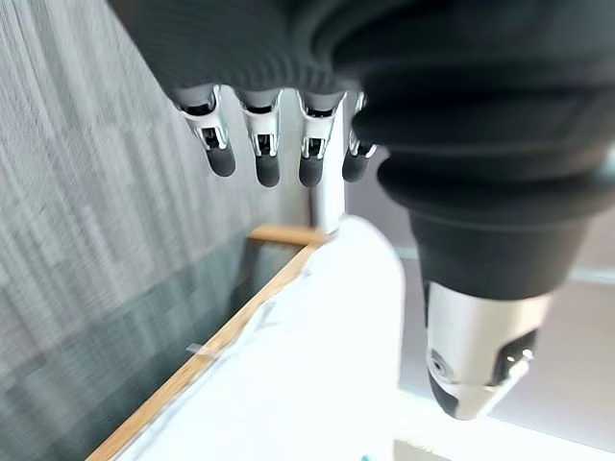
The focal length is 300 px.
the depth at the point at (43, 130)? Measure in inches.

approx. 21.7 inches

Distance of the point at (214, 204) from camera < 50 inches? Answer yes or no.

yes

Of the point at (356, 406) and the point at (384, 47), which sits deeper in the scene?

the point at (356, 406)

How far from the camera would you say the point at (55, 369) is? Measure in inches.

approx. 24.7 inches

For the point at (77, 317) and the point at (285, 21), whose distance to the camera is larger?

the point at (77, 317)

